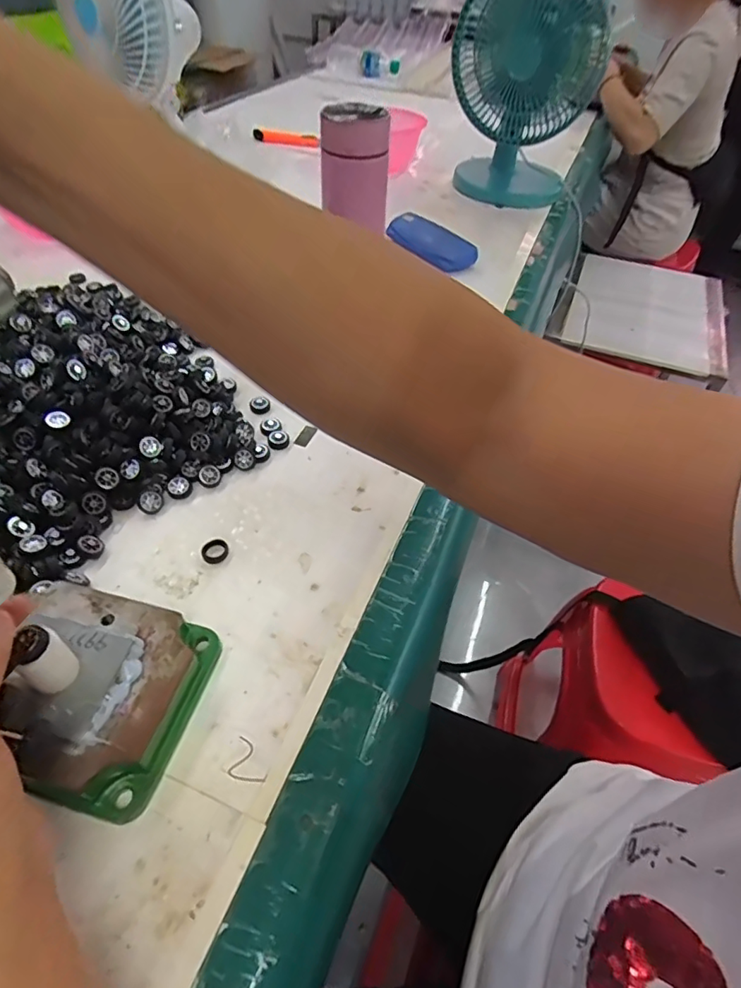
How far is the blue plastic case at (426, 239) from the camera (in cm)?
76.3
